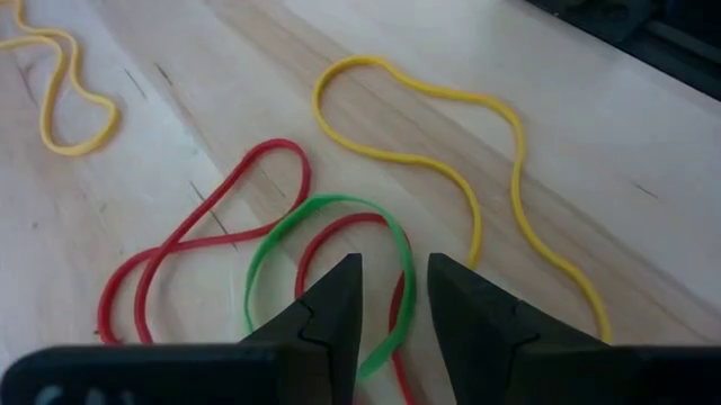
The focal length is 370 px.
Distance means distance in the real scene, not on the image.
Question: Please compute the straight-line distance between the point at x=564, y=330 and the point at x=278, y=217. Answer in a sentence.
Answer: As the crow flies, the point at x=564, y=330 to the point at x=278, y=217 is 92mm.

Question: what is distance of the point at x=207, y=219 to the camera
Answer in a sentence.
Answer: Relative to the camera, the point at x=207, y=219 sits at a depth of 129mm.

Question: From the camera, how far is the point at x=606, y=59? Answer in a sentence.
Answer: In camera coordinates, the point at x=606, y=59 has a depth of 134mm.

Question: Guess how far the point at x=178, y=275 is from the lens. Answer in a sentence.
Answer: Looking through the camera, the point at x=178, y=275 is about 122mm away.

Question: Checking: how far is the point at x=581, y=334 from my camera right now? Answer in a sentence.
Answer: From where the picture was taken, the point at x=581, y=334 is about 62mm away.

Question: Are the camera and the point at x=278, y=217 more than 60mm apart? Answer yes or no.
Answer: yes

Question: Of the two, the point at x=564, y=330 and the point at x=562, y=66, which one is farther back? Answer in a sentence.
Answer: As for the point at x=564, y=330 and the point at x=562, y=66, the farther away is the point at x=562, y=66.

